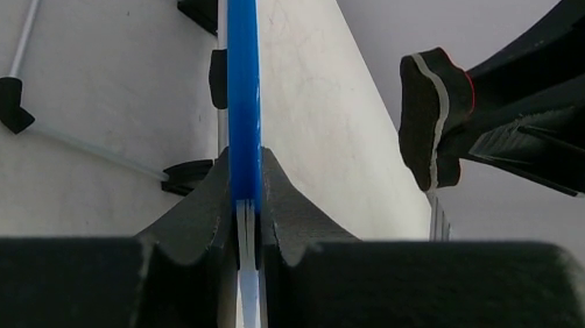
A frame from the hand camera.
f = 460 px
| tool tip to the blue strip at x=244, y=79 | 0.053m |
